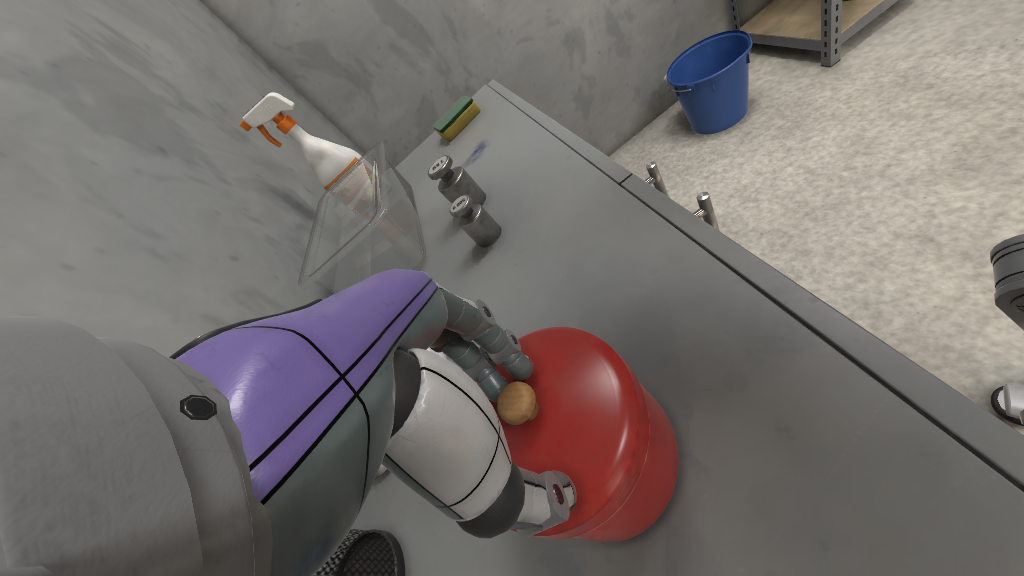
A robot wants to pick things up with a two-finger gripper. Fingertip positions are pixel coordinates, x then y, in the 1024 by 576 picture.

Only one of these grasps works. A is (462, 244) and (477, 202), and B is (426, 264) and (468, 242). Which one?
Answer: A

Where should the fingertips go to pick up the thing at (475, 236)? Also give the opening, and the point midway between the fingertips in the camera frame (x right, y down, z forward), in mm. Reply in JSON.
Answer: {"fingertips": [[458, 237], [491, 204]], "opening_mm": 58, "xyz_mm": [-47, -84, 452]}

